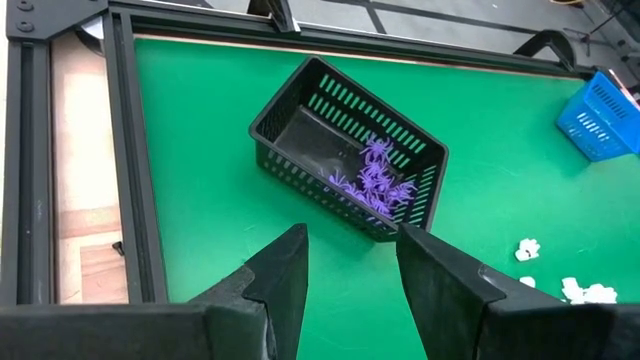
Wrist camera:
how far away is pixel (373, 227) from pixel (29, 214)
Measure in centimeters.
Around 21.7 cm, point to point.

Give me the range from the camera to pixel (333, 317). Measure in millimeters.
Roughly 237 mm.

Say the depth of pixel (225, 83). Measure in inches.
The camera is 11.3 in from pixel (225, 83).

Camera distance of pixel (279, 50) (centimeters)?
Looks like 33.6 cm.

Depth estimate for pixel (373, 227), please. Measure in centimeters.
That's 25.9 cm.

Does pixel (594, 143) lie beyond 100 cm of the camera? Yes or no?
No.

